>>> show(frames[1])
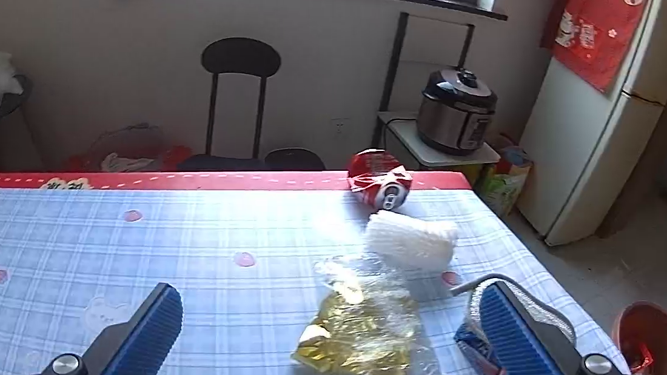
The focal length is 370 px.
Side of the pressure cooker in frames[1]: right.
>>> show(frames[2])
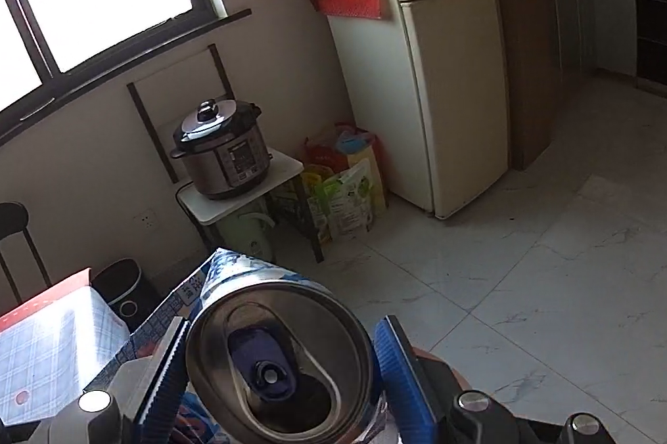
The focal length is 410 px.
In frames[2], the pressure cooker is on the left.
